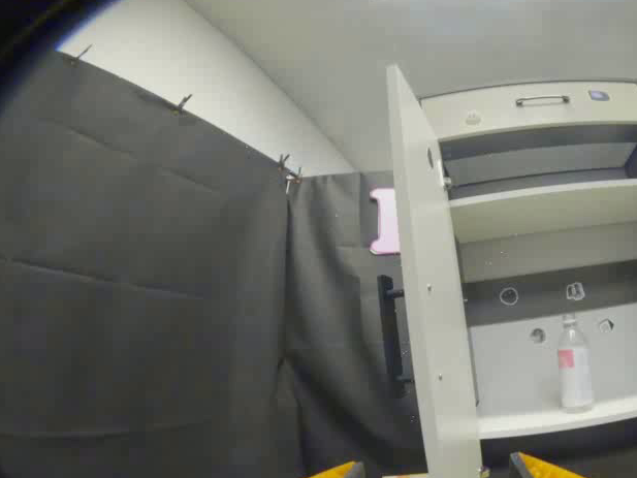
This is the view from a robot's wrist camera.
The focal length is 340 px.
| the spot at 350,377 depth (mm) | 1010 |
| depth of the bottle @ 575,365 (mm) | 395 |
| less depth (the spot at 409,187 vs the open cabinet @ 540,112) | spot at 409,187 |
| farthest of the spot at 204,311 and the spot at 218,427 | spot at 204,311 |
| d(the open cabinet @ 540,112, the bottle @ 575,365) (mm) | 588 |
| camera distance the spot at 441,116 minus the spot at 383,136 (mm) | -2288 |
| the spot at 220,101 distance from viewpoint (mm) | 1681 |
